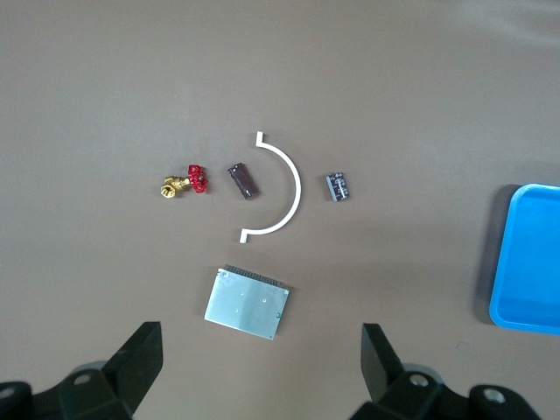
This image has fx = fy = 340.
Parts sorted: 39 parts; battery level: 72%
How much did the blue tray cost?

Can't tell from the photo

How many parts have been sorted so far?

39 parts

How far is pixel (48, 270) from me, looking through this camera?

about 63.4 centimeters

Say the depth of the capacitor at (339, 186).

about 58.9 centimeters

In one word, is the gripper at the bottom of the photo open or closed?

Open

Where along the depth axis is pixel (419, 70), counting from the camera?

about 59.2 centimeters

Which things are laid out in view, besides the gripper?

Brass valve with red handle, two small dark cylinders, curved white handle, silvery finned block, blue tray

